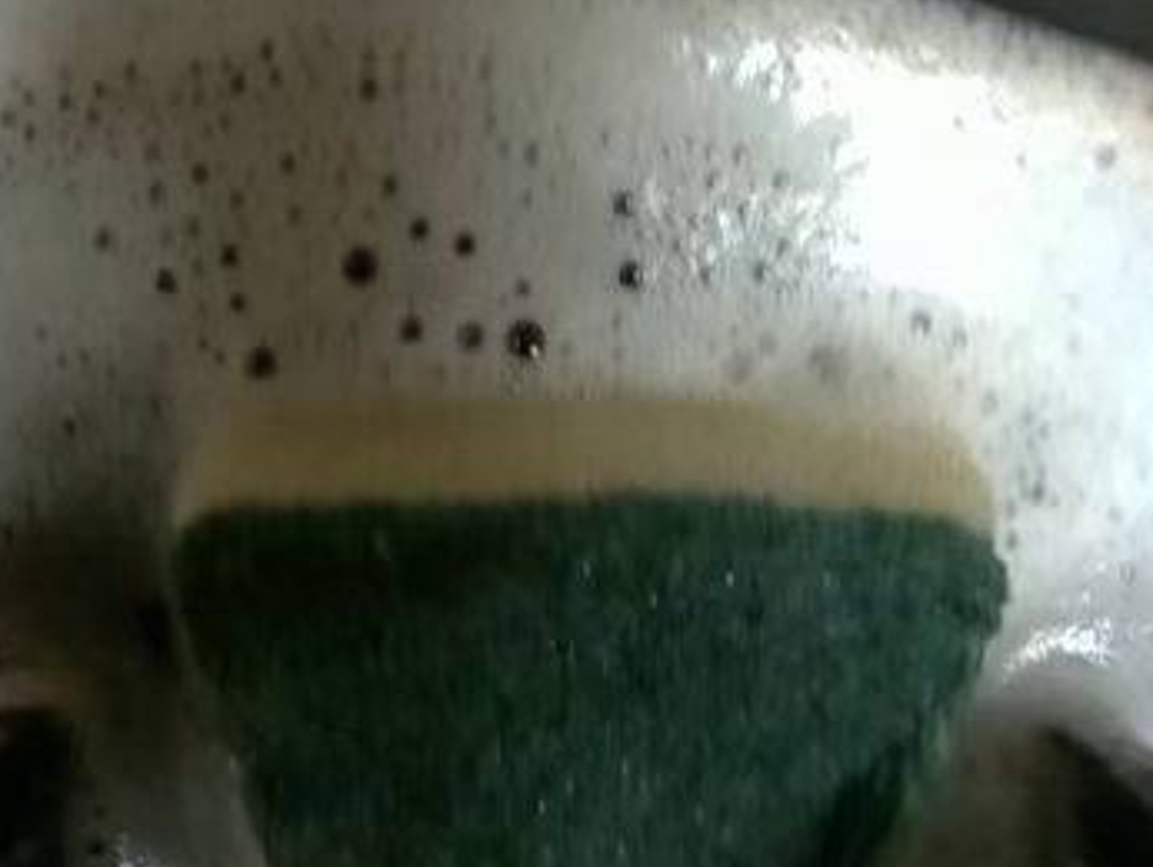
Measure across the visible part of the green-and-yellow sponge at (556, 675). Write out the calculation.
Physical span ≈ 5.7 cm
Edge pixels: (191, 675), (978, 675)
Span in pixels = 978 - 191 = 787 px
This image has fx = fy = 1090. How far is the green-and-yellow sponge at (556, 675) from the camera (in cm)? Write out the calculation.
Distance = focal length × physical span / span in pixels = 1090 × 5.7 / 787 = 7.9 cm
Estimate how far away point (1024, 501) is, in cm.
8.6
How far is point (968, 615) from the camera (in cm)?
7.8
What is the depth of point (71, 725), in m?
0.09
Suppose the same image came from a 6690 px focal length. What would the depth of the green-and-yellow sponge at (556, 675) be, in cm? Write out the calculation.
Distance = focal length × physical span / span in pixels = 6690 × 5.7 / 787 = 48.5 cm
